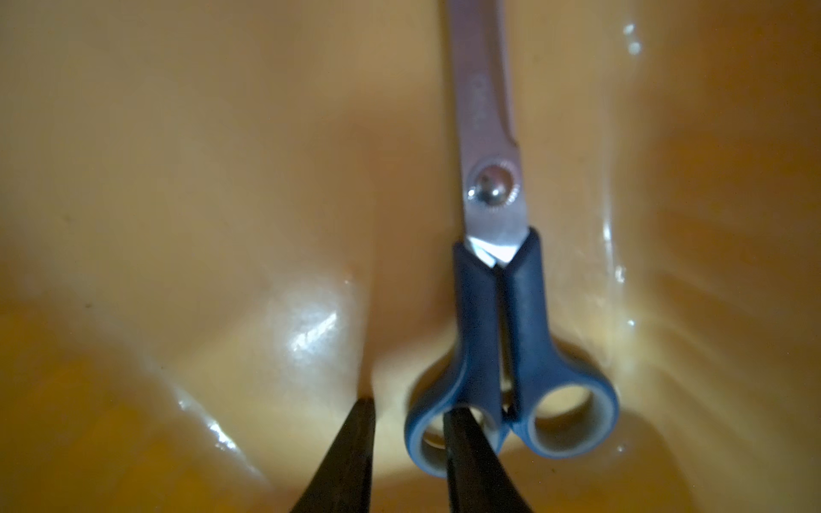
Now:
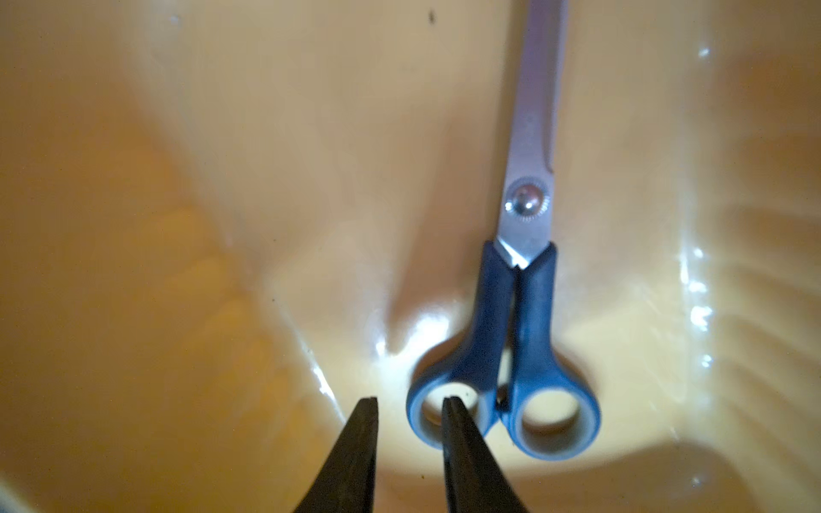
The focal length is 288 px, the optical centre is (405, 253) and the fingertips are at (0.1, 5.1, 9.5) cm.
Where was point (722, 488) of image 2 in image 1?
[645, 450]
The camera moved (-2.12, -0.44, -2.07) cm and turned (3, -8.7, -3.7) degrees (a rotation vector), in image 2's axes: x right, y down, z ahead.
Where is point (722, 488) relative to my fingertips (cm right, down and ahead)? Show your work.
In image 1: (645, 450)
Lens distortion: small
With the camera's turn undone = (645, 450) rotated by (-3, 8.7, 3.7) degrees = (727, 528)
Parallax in y = 528 - 488 = 40 px
Pixels from centre = 528 - 253 = 275 px
Depth = (focal length * move down - pixels from centre * move ahead) / parallax = (288 * (-0.44) - 275 * (-2.07)) / 40 = (-126.72 - (-569.25)) / 40 = 442.53 / 40 = 11.1 cm
Right of the camera ~ 12.3 cm
Down from the camera ~ 8.5 cm
From the fingertips = (right, down, depth) - fingertips = (12.3, 8.5, 11.1) - (0.1, 5.1, 9.5) = (12.2, 3.4, 1.6) cm
Between the fingers? no
